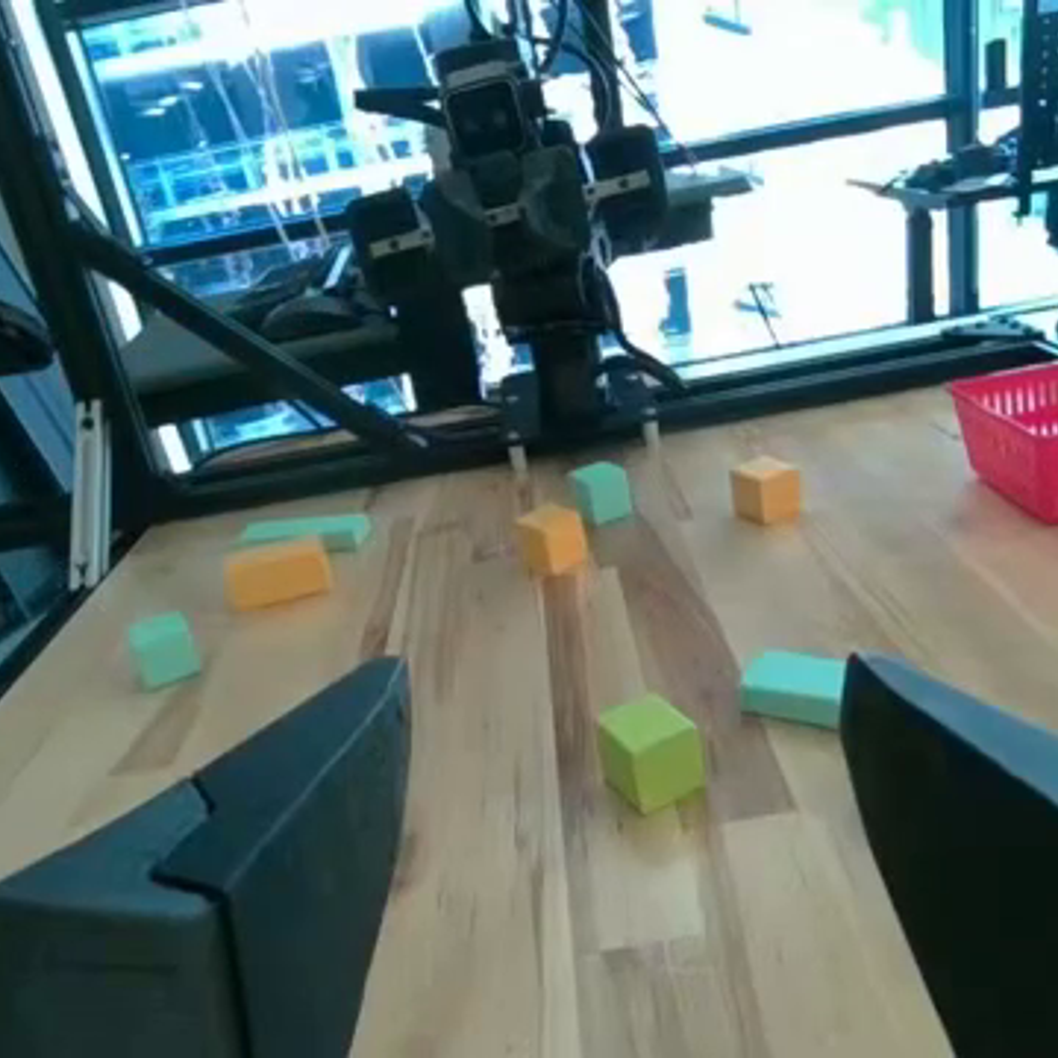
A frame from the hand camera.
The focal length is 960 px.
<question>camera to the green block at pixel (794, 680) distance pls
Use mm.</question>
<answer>Roughly 401 mm</answer>
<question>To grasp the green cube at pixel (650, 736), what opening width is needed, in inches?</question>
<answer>Roughly 1.6 in</answer>
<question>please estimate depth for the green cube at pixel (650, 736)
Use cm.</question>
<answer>Roughly 36.0 cm</answer>
